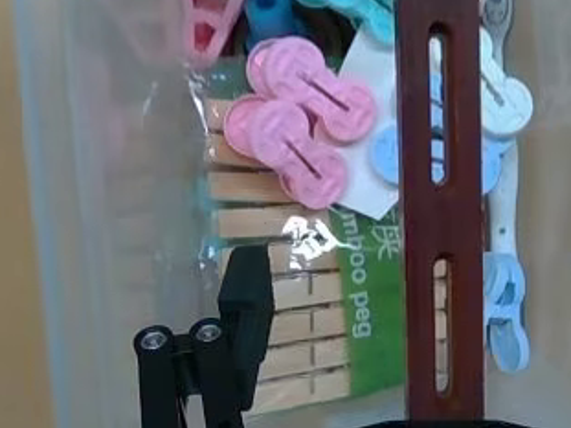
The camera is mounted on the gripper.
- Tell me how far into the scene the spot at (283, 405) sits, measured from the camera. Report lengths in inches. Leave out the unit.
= 12
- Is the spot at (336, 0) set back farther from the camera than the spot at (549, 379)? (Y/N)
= N
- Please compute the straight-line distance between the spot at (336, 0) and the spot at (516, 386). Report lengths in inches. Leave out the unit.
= 8
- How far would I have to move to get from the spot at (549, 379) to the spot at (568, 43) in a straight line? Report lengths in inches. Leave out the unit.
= 7
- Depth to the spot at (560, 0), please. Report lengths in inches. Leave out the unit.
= 13
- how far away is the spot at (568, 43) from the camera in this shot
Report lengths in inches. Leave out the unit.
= 13
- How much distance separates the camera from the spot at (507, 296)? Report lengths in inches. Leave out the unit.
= 12
